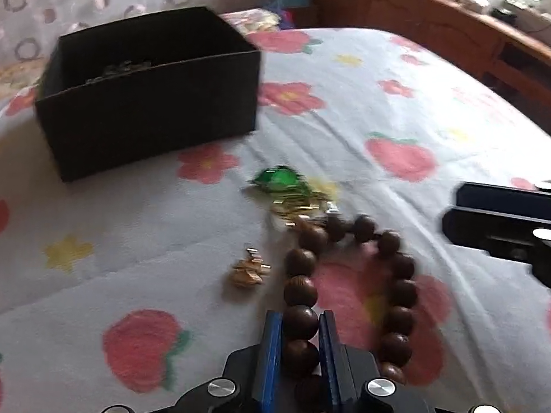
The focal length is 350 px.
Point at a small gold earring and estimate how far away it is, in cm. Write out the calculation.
Pixel: (249, 272)
Endpoints: (237, 286), (261, 257)
Size in the image = √((261 - 237)² + (286 - 257)²) = 38 px
Actual size ≈ 1.6 cm
Depth = focal length · actual size / size in the image = 350 · 1.6 / 38 = 14.7 cm
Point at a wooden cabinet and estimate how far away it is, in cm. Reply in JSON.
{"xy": [496, 28], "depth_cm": 94.6}
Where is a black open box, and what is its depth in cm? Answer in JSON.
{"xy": [150, 101], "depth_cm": 15.8}
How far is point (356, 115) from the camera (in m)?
0.24
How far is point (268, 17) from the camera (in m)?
1.14
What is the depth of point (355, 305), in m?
0.14
